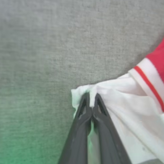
Prompt: From the camera, how far is the white sleeve @ (133, 122)? A rough figure will do.
Response: About 9 cm

Prompt: So how far is the white sleeve @ (133, 122) from point (22, 20)? A rough figure will do.
Response: About 11 cm

Prompt: Give me the depth of point (141, 14). A rough figure will do.
Response: About 11 cm

Prompt: Please report the distance between the lens and point (123, 96). A rough figure will do.
Response: About 9 cm

Prompt: How far back from the lens is point (7, 23)? A rough figure will do.
Response: About 9 cm

Prompt: what depth is point (40, 102) at
A rough figure will do.
Response: About 9 cm

Prompt: what is distance of point (52, 127) to the camera
A rough figure will do.
Response: About 9 cm

